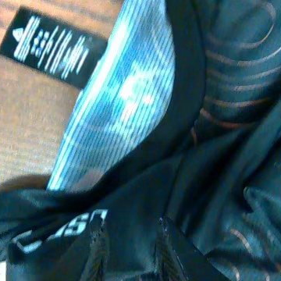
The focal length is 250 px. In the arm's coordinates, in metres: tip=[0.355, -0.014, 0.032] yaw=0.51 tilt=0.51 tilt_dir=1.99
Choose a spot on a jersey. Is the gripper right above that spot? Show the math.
Jersey: at (271, 157)
Where the gripper would land: (127, 213)
Offset right in the image ≈ 0.073 m
Offset up in the image ≈ 0.028 m
Image right, in the arm's axes = (cos(yaw), sin(yaw)) = (cos(0.51), sin(0.51)) = (0.873, 0.488)
Image up, in the arm's axes = (-sin(yaw), cos(yaw)) = (-0.488, 0.873)
Move = offset right · image right + offset up · image up = 0.073 · (0.873, 0.488) + 0.028 · (-0.488, 0.873) = (0.050, 0.060) m
New position = tip + move = (0.355, -0.014) + (0.050, 0.060) = (0.405, 0.046) m
Distance to move = √(0.050² + 0.060²) = 0.078 m
Lined up (within 0.02 m)? 0.078 ≥ 0.02, so no
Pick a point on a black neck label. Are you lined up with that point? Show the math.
Black neck label: at (48, 47)
Where the gripper would land: (127, 213)
Offset right in the image ≈ -0.043 m
Offset up in the image ≈ 0.086 m
Image right, in the arm's axes = (cos(yaw), sin(yaw)) = (cos(0.51), sin(0.51)) = (0.873, 0.488)
Image up, in the arm's axes = (-sin(yaw), cos(yaw)) = (-0.488, 0.873)
Move = offset right · image right + offset up · image up = -0.043 · (0.873, 0.488) + 0.086 · (-0.488, 0.873) = (-0.080, 0.054) m
New position = tip + move = (0.355, -0.014) + (-0.080, 0.054) = (0.275, 0.040) m
Distance to move = √((-0.080)² + 0.054²) = 0.097 m
Lined up (within 0.02 m)? 0.097 ≥ 0.02, so no
